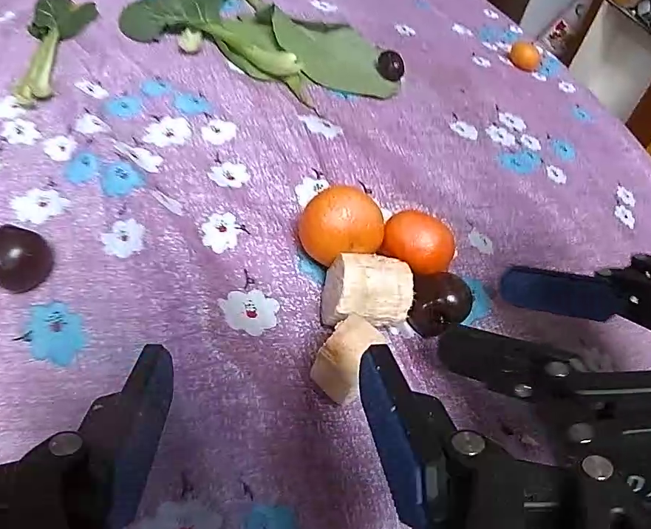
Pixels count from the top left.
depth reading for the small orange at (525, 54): 40.9 centimetres
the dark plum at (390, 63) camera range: 31.3 centimetres
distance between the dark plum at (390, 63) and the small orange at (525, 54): 20.3 centimetres
